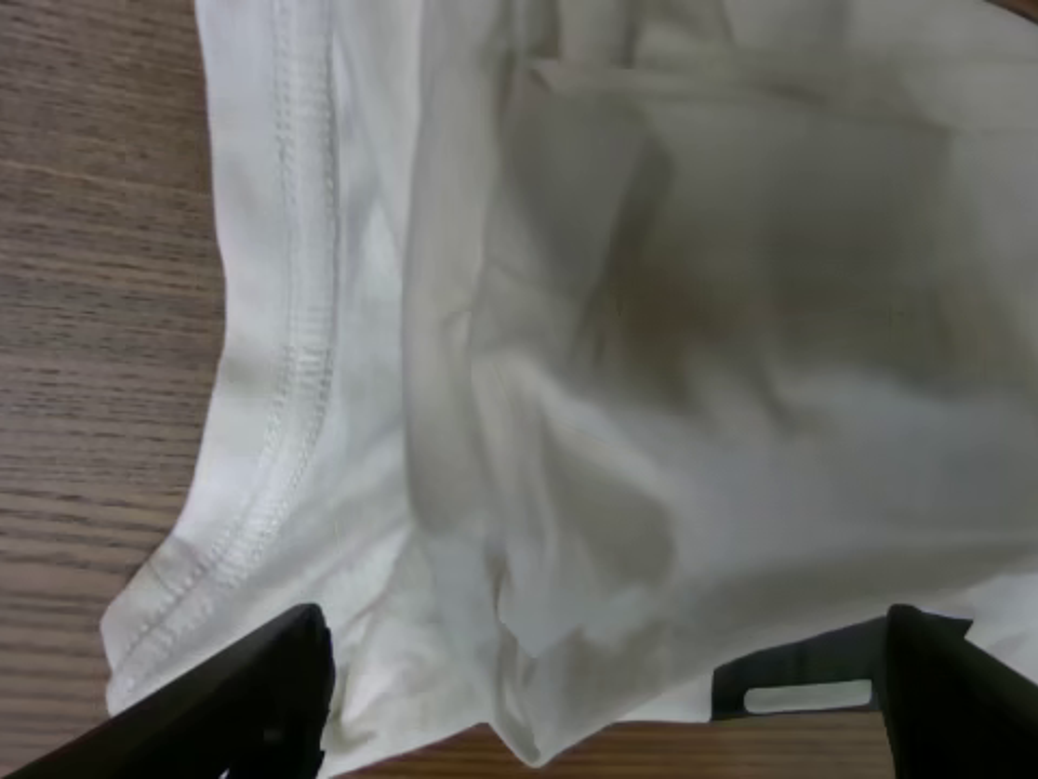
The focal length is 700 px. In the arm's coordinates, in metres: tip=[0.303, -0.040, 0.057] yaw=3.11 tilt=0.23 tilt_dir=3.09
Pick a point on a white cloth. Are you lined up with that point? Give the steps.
White cloth: pixel (829, 267)
Going straight down, the gripper lands at: (541, 420)
Error right in the image ≈ 0.066 m
Error up in the image ≈ 0.028 m
Image right, in the arm's axes = (cos(yaw), sin(yaw)) = (cos(3.11), sin(3.11)) = (-1.000, 0.032)
Image up, in the arm's axes = (-sin(yaw), cos(yaw)) = (-0.032, -1.000)
Move = error right × image right + error up × image up = 0.066 × (-1.000, 0.032) + 0.028 × (-0.032, -1.000) = (-0.067, -0.026) m
Target = tip + move = (0.303, -0.040) + (-0.067, -0.026) = (0.236, -0.066) m
Distance to move = √((-0.067)² + (-0.026)²) = 0.072 m
Lined up (within 0.02 m)? 0.072 ≥ 0.02, so no
